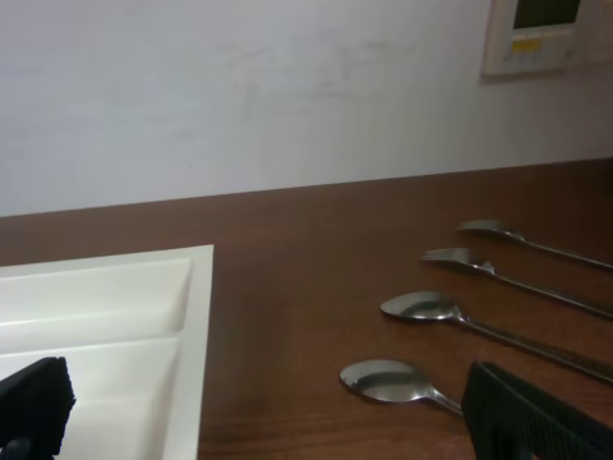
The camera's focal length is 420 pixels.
Depth of the spot at (488, 88) minus depth of the spot at (415, 220)?
The spot at (488, 88) sits 3.2 inches further back.
How far into the scene is the spot at (544, 408), counting from the camera?
Around 2.9 inches.
distance from camera to the spot at (470, 189)?
I'd say 23.9 inches.
Work out how far the spot at (553, 279) is from the camera's viewpoint.
Its depth is about 16.7 inches.
What is the distance between the camera and the spot at (345, 427)?
Its depth is about 11.2 inches.
